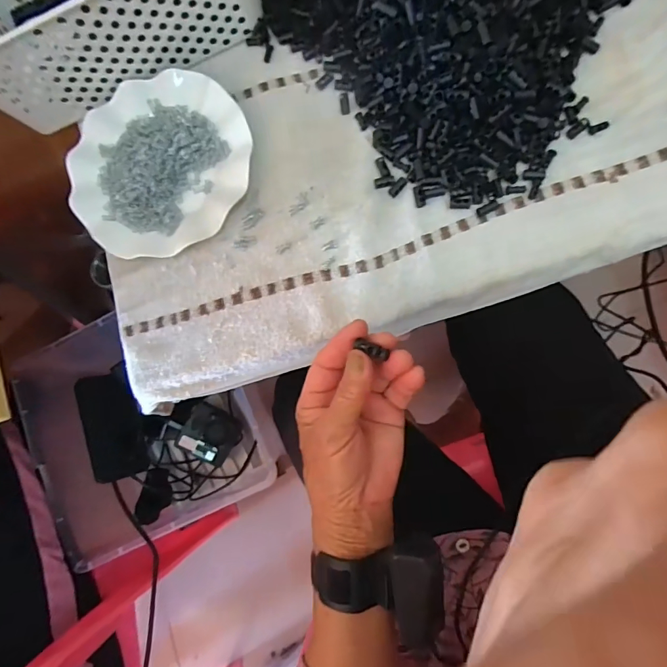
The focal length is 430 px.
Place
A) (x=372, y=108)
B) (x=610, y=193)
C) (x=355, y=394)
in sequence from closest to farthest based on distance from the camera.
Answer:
(x=355, y=394)
(x=610, y=193)
(x=372, y=108)

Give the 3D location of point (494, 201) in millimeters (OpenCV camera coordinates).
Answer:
(140, -115, 374)

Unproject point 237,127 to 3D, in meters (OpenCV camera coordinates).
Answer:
(-0.092, -0.196, 0.408)

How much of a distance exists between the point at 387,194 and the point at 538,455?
304 mm

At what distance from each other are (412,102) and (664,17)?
0.747ft

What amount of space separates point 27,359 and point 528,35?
0.724 metres

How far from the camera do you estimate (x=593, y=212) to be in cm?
35.9

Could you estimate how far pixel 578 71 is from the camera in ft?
1.243

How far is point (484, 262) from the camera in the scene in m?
0.369

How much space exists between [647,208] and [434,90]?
20.4cm

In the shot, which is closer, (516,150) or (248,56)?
(516,150)

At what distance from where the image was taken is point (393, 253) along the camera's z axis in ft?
1.274

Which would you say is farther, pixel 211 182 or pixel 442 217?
pixel 211 182

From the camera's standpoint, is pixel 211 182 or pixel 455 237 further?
pixel 211 182

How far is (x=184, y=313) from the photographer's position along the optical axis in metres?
0.411

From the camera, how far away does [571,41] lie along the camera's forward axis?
0.379 m

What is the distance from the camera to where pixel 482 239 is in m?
0.370

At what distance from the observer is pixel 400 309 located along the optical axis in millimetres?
382

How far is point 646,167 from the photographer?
363 millimetres

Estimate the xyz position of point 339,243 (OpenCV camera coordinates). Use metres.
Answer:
(0.005, -0.083, 0.395)

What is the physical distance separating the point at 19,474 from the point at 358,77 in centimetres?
63.0

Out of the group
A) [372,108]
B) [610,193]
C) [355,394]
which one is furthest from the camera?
[372,108]

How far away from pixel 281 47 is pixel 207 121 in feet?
0.351
